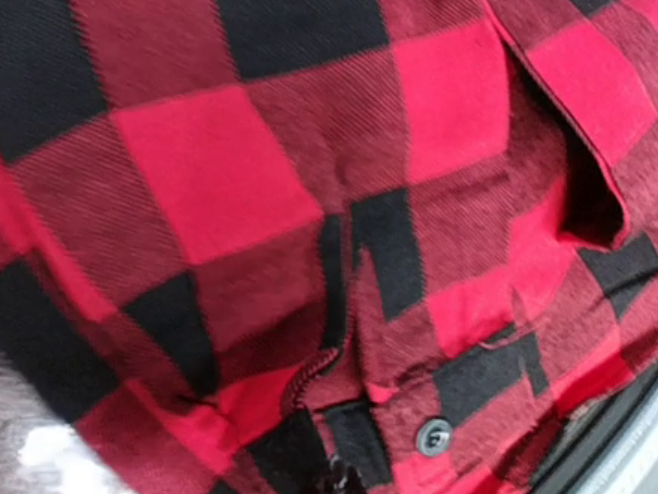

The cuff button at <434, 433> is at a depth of 14.4 cm.
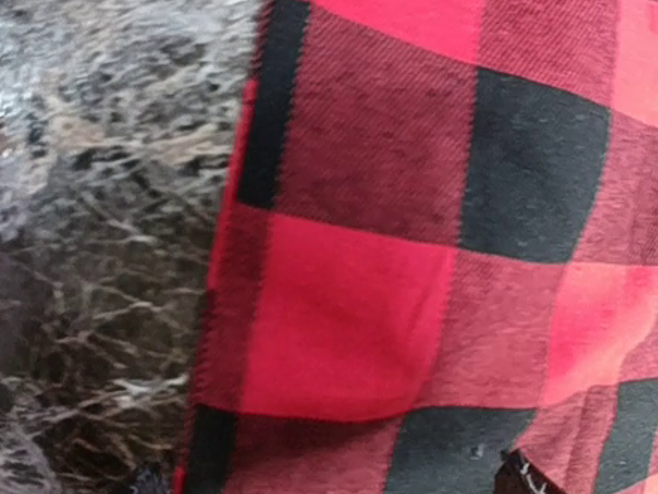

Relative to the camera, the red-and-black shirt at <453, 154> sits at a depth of 10.3 cm.
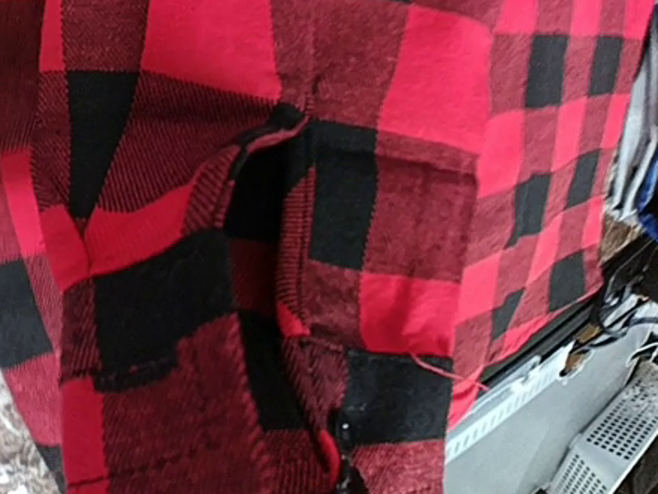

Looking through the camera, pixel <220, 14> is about 11.6 cm away.
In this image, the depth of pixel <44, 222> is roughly 10.9 cm.
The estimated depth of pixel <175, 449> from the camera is 8.1 cm.
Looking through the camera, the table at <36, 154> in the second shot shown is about 7.9 cm away.
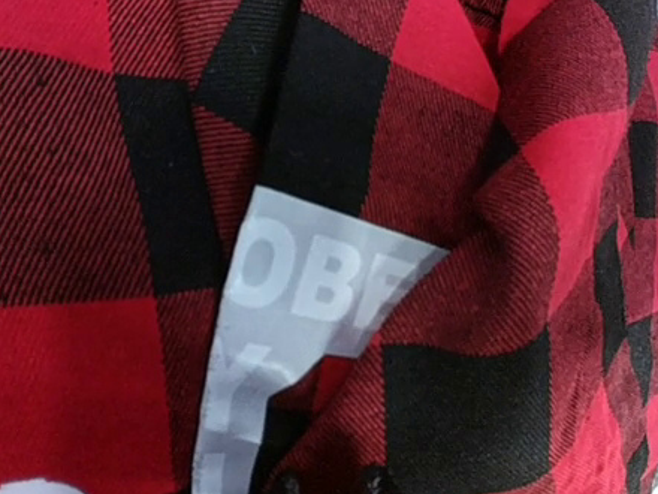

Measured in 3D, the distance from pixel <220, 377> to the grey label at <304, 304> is 2.1 cm.
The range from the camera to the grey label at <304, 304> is 9.5 cm.
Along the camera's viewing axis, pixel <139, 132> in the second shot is 8.5 cm out.
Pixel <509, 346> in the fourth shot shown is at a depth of 9.7 cm.
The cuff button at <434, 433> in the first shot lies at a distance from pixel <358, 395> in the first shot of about 2.8 cm.
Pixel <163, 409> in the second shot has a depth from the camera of 9.5 cm.
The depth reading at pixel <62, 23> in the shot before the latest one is 10.4 cm.
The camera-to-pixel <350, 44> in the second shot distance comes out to 9.2 cm.
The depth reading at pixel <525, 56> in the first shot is 13.0 cm.
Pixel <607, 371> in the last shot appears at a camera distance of 12.9 cm.
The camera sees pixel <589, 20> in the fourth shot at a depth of 10.6 cm.
